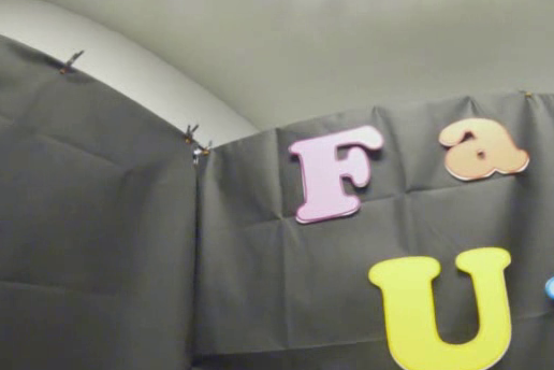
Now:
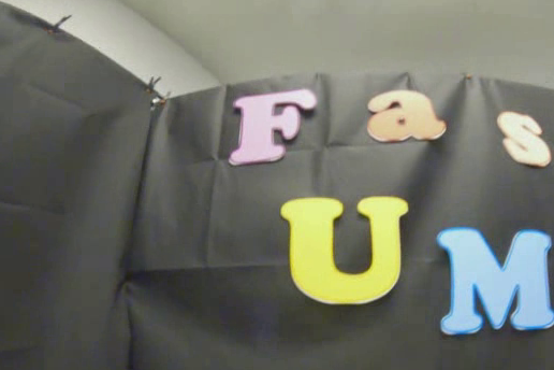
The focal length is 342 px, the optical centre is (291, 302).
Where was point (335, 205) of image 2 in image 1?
[431, 264]
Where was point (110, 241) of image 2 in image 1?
[169, 319]
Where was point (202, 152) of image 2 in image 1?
[263, 210]
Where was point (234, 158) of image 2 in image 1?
[302, 215]
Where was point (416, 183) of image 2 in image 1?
[510, 226]
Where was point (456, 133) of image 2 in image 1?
[538, 162]
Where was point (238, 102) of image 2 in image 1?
[294, 148]
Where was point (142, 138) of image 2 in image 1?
[190, 197]
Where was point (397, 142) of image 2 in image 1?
[482, 180]
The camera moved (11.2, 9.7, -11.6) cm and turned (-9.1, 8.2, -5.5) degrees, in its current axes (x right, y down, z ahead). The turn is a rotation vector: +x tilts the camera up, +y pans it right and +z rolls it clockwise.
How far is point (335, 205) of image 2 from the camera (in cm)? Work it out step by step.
In image 1: (431, 264)
Lens distortion: too large to triangulate
Estimated depth ≈ 88.2 cm
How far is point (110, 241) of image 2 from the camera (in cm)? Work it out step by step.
In image 1: (169, 319)
Lens distortion: too large to triangulate
Estimated depth ≈ 97.9 cm
